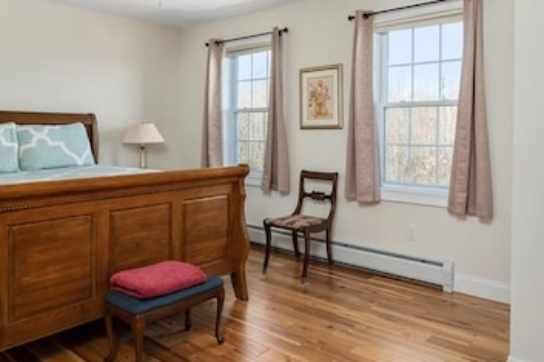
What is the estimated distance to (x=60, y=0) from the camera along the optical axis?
14.1 ft

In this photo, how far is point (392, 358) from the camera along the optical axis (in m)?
2.46

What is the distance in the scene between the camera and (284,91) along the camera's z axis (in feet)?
14.4

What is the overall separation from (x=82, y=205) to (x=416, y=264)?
2.46m

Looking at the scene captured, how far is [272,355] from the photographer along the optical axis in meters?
2.51

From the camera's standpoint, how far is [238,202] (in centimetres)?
326

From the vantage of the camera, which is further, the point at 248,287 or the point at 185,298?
the point at 248,287

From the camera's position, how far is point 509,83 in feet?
9.95

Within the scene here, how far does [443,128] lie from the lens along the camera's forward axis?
3.47 metres

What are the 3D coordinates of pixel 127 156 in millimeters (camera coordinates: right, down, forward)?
(-1622, -298, 5166)

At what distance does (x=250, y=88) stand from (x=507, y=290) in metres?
3.11

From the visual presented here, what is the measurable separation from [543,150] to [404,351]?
1.29 metres

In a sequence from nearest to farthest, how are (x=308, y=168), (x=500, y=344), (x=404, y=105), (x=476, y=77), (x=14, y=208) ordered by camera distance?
(x=14, y=208)
(x=500, y=344)
(x=476, y=77)
(x=404, y=105)
(x=308, y=168)

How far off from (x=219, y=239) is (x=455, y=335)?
5.27 ft

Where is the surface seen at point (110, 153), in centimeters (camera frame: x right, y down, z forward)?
(-175, -32, 500)

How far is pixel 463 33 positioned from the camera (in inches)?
126

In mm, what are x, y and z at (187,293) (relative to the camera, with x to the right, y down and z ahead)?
(-436, 576, 2449)

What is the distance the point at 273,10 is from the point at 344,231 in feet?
7.54

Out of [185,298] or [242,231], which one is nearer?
[185,298]

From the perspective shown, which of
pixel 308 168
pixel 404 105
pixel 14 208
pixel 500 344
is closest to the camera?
pixel 14 208

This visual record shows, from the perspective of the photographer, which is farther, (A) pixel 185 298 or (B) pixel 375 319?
(B) pixel 375 319

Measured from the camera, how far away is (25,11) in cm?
419

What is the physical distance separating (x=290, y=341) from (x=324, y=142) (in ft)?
6.53
